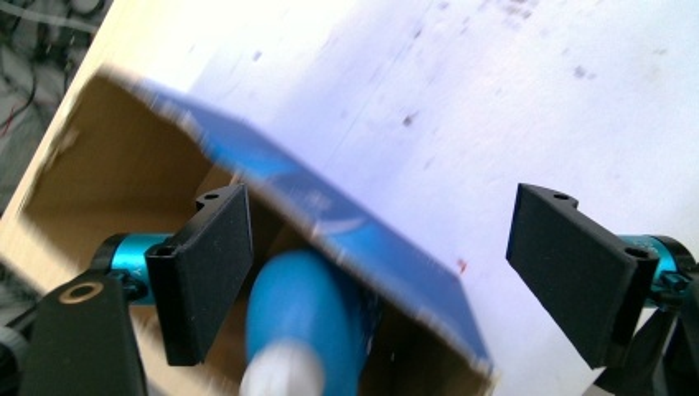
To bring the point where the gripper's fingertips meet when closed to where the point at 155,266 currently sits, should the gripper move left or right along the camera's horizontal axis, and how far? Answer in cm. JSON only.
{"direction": "left", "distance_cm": 4.7}

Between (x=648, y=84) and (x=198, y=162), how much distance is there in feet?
1.248

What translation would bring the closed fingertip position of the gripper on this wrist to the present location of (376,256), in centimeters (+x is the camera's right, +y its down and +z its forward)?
(0.5, 2.5, 8.6)

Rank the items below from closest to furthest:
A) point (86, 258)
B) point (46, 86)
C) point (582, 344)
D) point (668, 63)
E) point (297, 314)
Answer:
point (582, 344) → point (297, 314) → point (86, 258) → point (668, 63) → point (46, 86)

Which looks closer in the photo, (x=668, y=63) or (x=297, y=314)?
(x=297, y=314)

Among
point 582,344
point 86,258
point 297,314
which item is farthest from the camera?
point 86,258

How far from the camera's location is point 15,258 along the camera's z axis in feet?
1.342

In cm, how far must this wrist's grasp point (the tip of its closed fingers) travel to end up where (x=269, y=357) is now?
8.1

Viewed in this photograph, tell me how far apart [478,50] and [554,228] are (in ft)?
0.849

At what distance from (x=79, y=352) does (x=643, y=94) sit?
0.375 meters

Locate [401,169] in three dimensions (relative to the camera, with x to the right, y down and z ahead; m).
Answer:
(0.046, -0.026, 0.319)

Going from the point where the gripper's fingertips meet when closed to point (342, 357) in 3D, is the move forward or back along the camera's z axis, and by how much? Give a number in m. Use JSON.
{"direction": "forward", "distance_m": 0.051}

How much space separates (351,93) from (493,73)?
12.2cm

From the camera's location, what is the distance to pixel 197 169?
1.058 feet

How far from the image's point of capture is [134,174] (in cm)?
25.5

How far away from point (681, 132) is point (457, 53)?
7.35 inches

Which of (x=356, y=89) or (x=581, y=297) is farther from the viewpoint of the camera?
(x=356, y=89)

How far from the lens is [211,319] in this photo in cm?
8.2

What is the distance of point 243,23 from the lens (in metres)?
0.337

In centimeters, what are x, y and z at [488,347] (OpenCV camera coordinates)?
(12.2, 13.1, 31.4)

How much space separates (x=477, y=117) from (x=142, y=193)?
28.0 cm

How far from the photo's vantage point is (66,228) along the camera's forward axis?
21.2cm

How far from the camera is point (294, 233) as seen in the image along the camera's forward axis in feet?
1.090

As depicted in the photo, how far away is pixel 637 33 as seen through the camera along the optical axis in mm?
283

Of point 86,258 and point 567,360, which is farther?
point 567,360

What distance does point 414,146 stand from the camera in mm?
316

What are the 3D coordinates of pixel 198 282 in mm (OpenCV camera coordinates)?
(-32, 18, 76)
